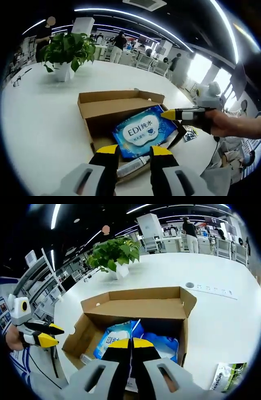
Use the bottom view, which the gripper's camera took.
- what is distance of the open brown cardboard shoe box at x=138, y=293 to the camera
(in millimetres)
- 313 mm
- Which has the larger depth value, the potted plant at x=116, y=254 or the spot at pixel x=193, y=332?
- the potted plant at x=116, y=254
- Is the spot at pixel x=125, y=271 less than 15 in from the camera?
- no
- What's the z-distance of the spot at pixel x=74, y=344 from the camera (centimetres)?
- 20.2 cm
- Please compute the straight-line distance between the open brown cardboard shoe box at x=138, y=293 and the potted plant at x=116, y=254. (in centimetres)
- 30.7 cm
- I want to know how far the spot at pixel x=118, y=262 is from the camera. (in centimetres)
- 44.6 cm
